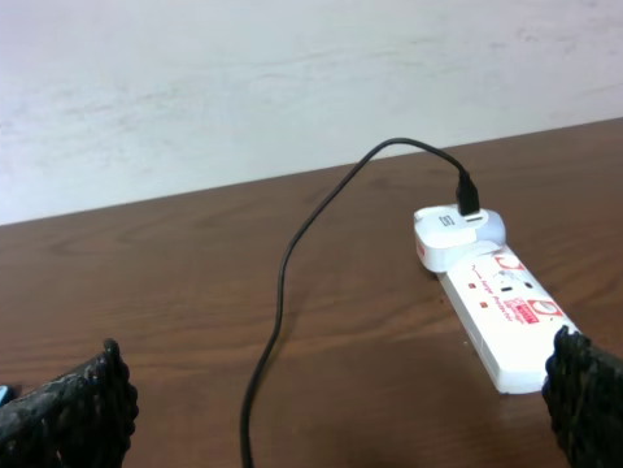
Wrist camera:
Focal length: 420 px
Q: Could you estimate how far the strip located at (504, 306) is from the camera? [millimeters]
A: 292 millimeters
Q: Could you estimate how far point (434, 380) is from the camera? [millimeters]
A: 283 millimeters
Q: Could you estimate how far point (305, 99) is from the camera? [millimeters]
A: 574 millimeters
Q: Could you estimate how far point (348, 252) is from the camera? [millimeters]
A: 430 millimeters
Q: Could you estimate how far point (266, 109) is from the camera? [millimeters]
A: 579 millimeters
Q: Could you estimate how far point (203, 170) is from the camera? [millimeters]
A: 620 millimeters
